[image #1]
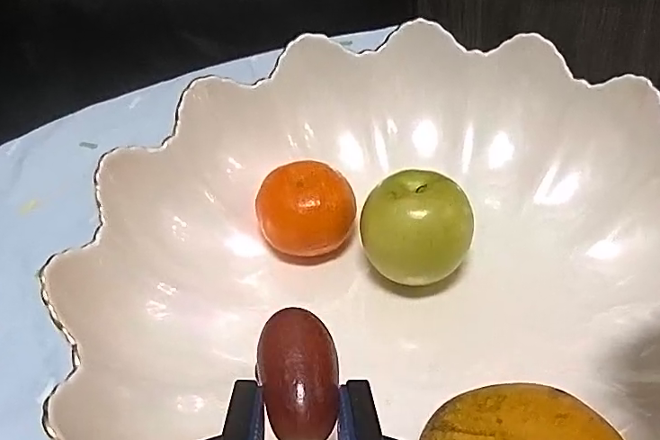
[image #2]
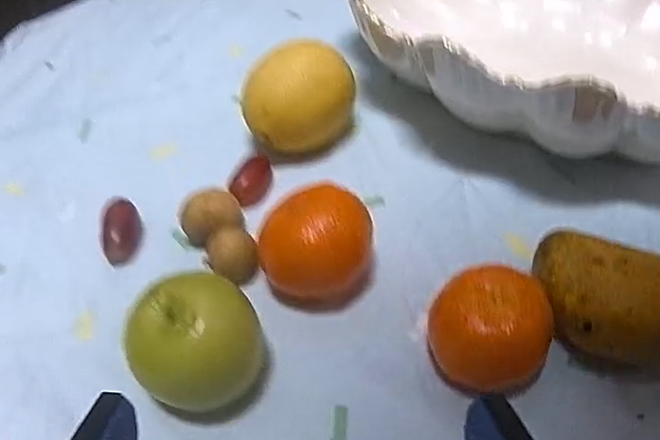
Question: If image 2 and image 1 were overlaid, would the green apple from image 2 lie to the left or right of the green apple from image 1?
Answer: left

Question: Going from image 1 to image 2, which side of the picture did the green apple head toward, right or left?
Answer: left

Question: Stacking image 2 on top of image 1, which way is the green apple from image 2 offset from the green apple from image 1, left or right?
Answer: left

